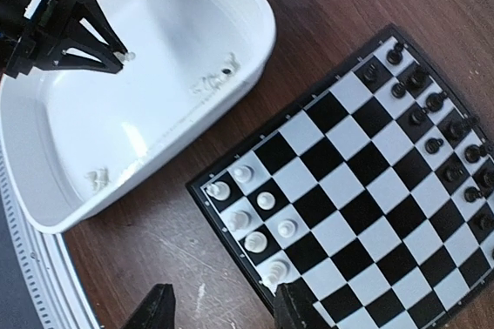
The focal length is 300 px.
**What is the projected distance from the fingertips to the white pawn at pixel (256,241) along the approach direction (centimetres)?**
approx. 13.9 cm

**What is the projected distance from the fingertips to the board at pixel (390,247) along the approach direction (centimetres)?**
approx. 10.8 cm

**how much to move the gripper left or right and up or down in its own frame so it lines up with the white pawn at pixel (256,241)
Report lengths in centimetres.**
right: 3.2 cm, then down: 10.1 cm

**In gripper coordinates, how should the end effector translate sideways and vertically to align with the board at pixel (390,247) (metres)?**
right: 0.155 m, then down: 0.094 m

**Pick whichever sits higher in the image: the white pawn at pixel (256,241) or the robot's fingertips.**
the white pawn at pixel (256,241)

